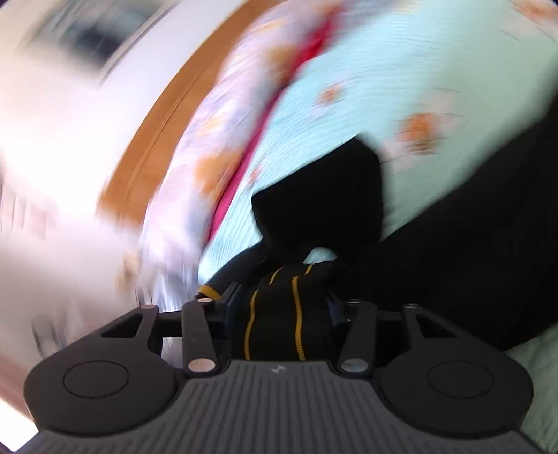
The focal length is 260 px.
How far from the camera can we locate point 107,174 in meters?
1.165

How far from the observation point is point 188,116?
1170 mm

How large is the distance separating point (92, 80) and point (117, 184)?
703mm

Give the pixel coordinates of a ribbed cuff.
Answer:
[275,314]

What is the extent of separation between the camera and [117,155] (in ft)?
3.853

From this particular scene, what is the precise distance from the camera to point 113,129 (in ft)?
3.735

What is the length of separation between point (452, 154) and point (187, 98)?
1.277 meters

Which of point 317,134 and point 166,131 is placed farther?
point 166,131

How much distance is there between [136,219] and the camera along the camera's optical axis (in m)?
1.118

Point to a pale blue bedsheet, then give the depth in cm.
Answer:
[401,69], 39.5 cm

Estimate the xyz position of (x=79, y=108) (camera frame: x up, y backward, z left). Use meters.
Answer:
(0.675, -1.010, 1.126)

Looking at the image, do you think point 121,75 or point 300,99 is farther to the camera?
point 121,75

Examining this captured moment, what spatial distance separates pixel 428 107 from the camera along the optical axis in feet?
0.991

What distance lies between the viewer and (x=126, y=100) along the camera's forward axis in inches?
44.94

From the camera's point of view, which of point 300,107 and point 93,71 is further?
point 93,71

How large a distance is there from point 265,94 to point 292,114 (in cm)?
21.0

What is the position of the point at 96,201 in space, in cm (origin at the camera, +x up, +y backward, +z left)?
(15.2, -115.7, 100.6)

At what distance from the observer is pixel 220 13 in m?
1.299

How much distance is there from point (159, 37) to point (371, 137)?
1565 mm
